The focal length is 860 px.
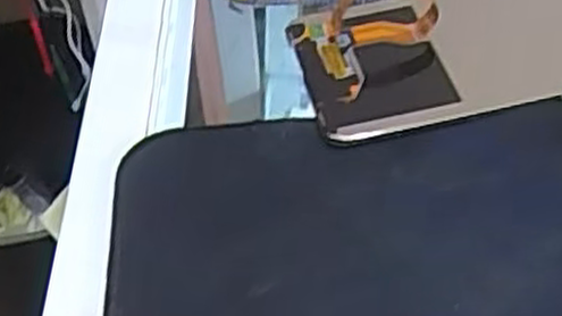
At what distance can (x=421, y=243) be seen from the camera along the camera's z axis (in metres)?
0.278

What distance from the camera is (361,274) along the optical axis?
27.1 centimetres

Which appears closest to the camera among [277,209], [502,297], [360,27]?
[502,297]

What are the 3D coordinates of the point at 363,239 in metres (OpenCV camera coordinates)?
(0.027, 0.026, 0.278)

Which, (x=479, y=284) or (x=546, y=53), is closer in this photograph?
(x=479, y=284)

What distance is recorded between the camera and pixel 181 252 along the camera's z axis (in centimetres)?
28.2

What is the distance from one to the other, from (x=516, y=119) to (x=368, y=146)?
0.056m

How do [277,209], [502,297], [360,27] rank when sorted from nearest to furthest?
[502,297], [277,209], [360,27]

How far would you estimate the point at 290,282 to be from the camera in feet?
0.890

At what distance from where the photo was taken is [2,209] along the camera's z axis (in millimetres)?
1411

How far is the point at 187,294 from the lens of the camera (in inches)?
10.73

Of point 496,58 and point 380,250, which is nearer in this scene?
point 380,250

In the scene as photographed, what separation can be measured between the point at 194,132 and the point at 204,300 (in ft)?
0.242

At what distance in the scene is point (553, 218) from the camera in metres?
0.283

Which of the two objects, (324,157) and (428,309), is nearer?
(428,309)

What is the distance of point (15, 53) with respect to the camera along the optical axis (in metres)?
1.243

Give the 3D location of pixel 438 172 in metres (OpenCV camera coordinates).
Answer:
(0.055, 0.005, 0.301)

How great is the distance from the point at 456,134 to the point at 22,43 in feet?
3.350

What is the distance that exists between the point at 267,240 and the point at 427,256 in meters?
0.052

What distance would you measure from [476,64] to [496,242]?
10.0 centimetres

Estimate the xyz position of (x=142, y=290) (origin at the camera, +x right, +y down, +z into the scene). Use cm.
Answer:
(-4.4, 4.2, 27.3)

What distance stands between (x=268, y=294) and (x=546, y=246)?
0.091 metres

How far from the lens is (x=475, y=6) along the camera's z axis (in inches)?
14.15
